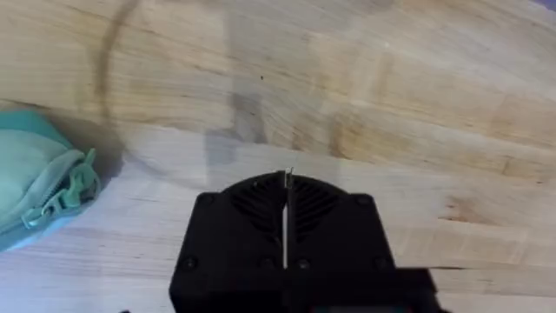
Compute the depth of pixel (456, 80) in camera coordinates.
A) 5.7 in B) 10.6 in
B)

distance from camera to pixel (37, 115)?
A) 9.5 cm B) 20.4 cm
B)

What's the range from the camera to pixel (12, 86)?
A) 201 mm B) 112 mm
A)

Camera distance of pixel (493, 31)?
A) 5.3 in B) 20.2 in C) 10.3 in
C)

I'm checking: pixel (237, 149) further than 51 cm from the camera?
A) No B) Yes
A)

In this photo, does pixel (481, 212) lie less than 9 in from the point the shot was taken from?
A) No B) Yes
A)

